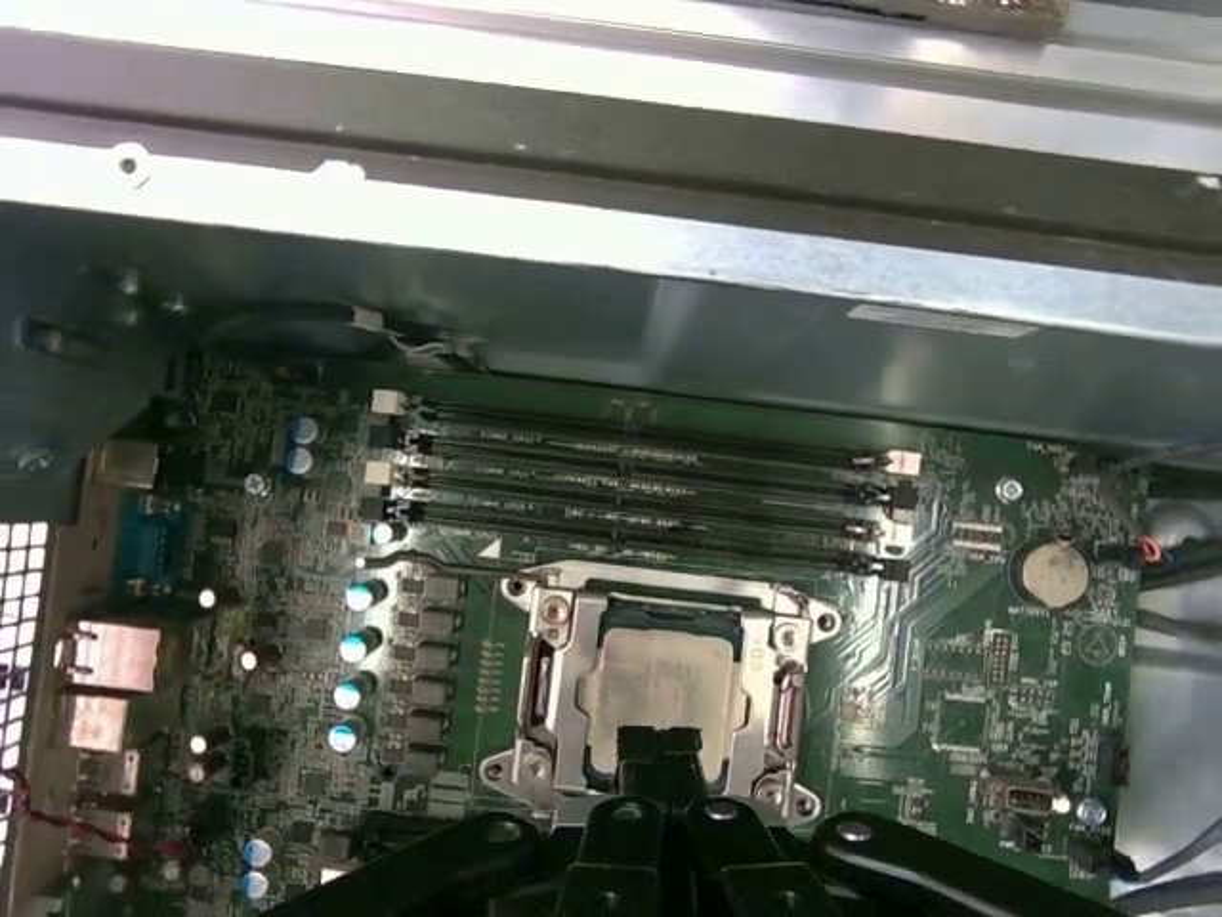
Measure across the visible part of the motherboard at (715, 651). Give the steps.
Actual size ≈ 30.2 cm
Endpoints: (79, 631), (1129, 665)
Apparent size = √((1129 - 79)² + (665 - 631)²) = 1051 px
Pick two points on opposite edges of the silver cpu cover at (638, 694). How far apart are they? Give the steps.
Actual size ≈ 8.3 cm
Endpoints: (521, 682), (800, 711)
Apparent size = √((800 - 521)² + (711 - 682)²) = 281 px
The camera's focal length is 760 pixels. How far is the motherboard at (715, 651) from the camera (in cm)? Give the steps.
Depth = focal length · actual size / apparent size = 760 · 30.2 / 1051 = 21.8 cm
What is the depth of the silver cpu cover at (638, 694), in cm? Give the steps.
Depth = focal length · actual size / apparent size = 760 · 8.3 / 281 = 22.4 cm
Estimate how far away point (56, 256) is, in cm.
14.0
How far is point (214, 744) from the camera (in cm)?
21.8
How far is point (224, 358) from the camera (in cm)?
23.0
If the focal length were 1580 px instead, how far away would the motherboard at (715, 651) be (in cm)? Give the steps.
Depth = focal length · actual size / apparent size = 1580 · 30.2 / 1051 = 45.4 cm
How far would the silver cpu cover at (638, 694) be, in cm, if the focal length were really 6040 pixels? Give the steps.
Depth = focal length · actual size / apparent size = 6040 · 8.3 / 281 = 178.4 cm
